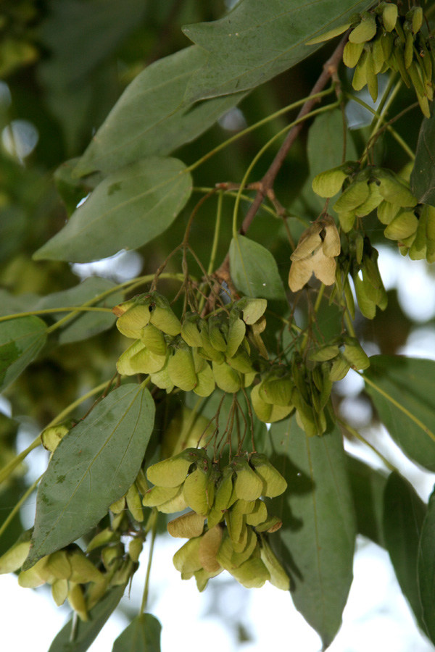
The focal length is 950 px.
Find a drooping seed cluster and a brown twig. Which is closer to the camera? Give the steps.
Drooping seed cluster: pixel (220, 515), depth ≈ 28.5 cm
Brown twig: pixel (288, 144), depth ≈ 36.5 cm
Depths: 28.5 < 36.5
Closer: drooping seed cluster
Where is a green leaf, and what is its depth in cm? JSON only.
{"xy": [315, 523], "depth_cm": 34.9}
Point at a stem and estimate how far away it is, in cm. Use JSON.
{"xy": [256, 126], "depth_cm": 34.9}
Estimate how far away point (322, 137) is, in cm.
39.1
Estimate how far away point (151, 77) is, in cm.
35.7
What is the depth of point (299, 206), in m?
0.40
